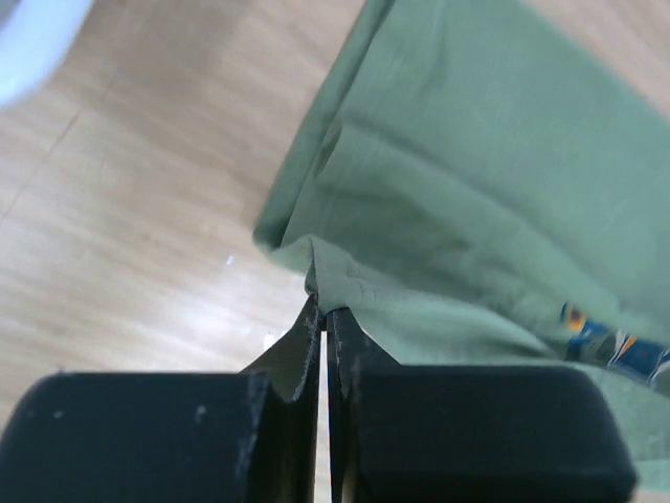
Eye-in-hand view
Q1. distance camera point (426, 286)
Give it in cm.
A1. Roughly 28.0cm.

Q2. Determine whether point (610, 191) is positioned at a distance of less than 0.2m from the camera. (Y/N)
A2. N.

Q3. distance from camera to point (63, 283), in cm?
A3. Around 21.9cm.

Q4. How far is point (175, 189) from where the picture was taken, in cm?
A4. Point (175, 189) sits about 22.3cm away.

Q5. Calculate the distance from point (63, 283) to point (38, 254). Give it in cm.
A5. Roughly 1.9cm in a straight line.

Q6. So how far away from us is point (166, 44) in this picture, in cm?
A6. I'd say 20.5cm.

